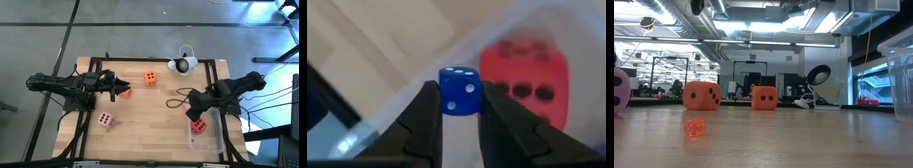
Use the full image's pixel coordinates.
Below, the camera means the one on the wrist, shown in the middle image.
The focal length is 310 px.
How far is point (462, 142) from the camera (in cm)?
39.8
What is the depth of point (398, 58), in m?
0.386
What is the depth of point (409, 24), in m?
0.370
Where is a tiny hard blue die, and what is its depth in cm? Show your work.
Position in the image: (461, 92)
Edges: (441, 91), (482, 91)
Span in pixels = 482 - 441 = 41 px
Physical span ~ 1.3 cm
Depth = focal length * physical span / span in pixels = 310 * 1.3 / 41 = 9.8 cm
